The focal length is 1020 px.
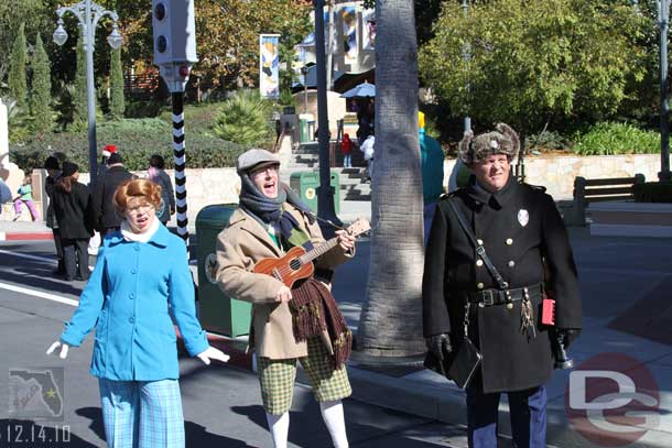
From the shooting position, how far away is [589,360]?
26.4 ft

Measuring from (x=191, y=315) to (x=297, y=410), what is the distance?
8.15 feet

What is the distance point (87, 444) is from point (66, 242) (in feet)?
27.0

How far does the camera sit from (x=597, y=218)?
17812mm

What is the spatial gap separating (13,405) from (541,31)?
19.2 metres

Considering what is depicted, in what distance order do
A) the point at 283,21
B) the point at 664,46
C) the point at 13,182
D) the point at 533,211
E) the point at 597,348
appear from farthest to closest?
the point at 283,21 > the point at 13,182 > the point at 664,46 > the point at 597,348 > the point at 533,211

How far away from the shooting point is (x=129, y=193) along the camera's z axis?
204 inches

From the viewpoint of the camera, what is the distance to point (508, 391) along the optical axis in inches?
203

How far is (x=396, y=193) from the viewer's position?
8453mm

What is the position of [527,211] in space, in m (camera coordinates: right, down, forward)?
(0.97, -0.06, 5.16)

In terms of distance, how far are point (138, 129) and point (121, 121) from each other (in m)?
2.89

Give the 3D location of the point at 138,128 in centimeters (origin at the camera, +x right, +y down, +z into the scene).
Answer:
(-649, -314, 3347)

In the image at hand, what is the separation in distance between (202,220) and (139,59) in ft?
125

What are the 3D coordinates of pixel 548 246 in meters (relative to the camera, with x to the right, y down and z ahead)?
(1.07, 0.11, 5.16)

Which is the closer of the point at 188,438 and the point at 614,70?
the point at 188,438

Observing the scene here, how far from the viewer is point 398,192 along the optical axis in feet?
27.7

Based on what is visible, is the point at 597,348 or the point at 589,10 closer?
the point at 597,348

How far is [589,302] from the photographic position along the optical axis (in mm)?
10922

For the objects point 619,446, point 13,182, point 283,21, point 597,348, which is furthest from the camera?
point 283,21

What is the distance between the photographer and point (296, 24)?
45.8m

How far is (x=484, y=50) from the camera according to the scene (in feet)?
83.3

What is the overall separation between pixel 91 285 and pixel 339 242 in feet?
4.45

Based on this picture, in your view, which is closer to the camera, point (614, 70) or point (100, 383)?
point (100, 383)
